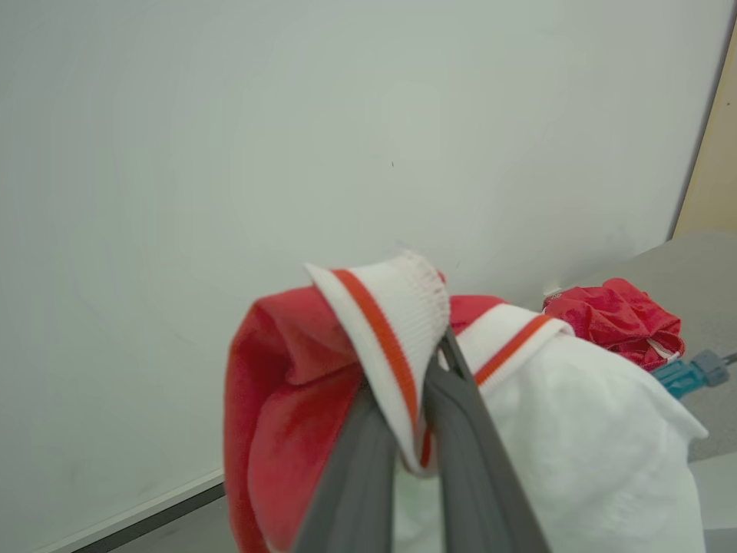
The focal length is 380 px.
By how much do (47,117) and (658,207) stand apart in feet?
5.668

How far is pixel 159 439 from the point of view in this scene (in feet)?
2.152

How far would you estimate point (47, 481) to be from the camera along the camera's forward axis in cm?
58.3

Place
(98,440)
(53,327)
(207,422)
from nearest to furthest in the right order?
1. (53,327)
2. (98,440)
3. (207,422)

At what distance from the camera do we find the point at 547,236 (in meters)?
1.028

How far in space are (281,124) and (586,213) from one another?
36.64 inches

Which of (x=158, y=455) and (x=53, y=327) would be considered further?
(x=158, y=455)

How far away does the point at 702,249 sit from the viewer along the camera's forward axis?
82.0 centimetres

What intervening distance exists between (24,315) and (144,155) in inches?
10.23

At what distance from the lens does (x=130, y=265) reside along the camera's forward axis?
55.2 centimetres

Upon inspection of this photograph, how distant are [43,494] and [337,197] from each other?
66.7 cm

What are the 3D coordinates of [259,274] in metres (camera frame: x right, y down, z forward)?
(-0.182, -0.002, 0.650)

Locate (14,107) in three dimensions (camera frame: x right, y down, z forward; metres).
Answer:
(-0.398, -0.190, 0.443)

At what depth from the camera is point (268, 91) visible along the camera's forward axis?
56.7 centimetres

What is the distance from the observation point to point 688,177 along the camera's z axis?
128.7 cm

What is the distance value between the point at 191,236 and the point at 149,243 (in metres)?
0.055

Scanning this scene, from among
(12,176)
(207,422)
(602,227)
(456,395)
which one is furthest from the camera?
(602,227)

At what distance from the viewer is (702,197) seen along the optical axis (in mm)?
1179

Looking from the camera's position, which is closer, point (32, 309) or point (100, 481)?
point (32, 309)

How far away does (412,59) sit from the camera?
0.658 metres

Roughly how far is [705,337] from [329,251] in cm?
64.5

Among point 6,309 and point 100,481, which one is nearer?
point 6,309

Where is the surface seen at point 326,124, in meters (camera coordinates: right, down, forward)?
(-0.066, -0.248, 0.626)
